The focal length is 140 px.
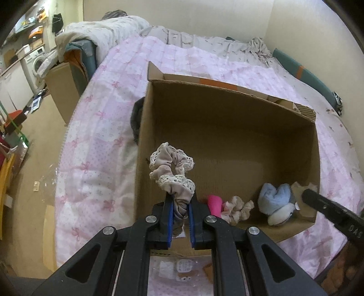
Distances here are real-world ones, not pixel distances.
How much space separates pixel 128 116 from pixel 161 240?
0.996 feet

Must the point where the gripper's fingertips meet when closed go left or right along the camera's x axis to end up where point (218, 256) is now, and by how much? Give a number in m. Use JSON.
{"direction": "right", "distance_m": 0.017}

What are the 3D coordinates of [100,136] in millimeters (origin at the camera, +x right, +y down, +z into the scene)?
(-168, -39, 260)

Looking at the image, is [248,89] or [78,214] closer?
[78,214]

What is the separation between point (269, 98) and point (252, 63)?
817 millimetres

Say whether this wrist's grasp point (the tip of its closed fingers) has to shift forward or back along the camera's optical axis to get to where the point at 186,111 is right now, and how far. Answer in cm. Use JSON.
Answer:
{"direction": "forward", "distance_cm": 7.2}

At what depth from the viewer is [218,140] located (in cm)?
24.2

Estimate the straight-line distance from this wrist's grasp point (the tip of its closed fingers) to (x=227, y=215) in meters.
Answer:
0.111

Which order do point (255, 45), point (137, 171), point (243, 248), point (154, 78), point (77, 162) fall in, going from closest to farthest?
point (243, 248), point (137, 171), point (154, 78), point (77, 162), point (255, 45)

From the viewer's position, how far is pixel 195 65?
0.510 metres

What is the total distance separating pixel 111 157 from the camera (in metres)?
0.248

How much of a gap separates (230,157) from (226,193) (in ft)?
0.210

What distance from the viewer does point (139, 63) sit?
0.418 meters

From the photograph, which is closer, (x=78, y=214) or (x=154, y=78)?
(x=154, y=78)

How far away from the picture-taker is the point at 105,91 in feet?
1.035

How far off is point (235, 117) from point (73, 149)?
1.111 ft

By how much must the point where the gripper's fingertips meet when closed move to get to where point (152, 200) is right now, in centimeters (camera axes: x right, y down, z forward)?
(-4.3, 3.6, 7.5)

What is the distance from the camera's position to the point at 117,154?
0.833ft

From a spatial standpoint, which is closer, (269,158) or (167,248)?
(167,248)

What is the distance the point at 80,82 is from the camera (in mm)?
329

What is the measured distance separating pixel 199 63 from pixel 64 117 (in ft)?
2.998

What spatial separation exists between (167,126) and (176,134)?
22 mm

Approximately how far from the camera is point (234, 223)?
19.1cm

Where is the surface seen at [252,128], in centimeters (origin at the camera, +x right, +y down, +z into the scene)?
(13.8, -5.0, 23.9)

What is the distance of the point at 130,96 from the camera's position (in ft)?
1.130

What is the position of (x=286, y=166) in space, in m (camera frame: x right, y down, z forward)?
(0.228, 0.025, 0.239)

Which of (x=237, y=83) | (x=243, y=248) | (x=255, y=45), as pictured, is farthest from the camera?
(x=255, y=45)
